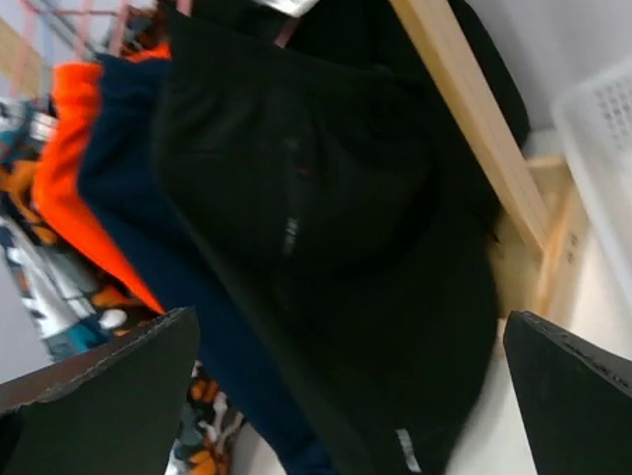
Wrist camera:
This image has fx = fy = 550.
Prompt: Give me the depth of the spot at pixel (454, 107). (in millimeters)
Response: Approximately 413 mm.

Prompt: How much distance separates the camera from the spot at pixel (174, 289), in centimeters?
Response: About 43.7 cm from the camera.

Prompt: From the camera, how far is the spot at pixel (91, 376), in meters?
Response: 0.096 m or so.

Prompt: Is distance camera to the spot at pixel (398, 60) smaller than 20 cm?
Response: No.

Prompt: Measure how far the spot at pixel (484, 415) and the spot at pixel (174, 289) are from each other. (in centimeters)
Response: Approximately 29.4 cm.

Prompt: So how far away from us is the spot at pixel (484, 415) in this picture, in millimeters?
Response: I'd estimate 492 mm.

